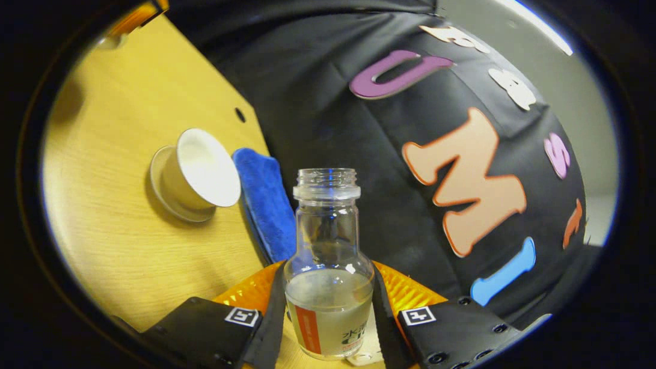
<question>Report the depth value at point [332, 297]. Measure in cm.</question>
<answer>about 9.8cm</answer>
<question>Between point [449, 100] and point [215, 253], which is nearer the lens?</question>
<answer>point [215, 253]</answer>
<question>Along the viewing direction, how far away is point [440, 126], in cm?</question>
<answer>about 46.6cm</answer>
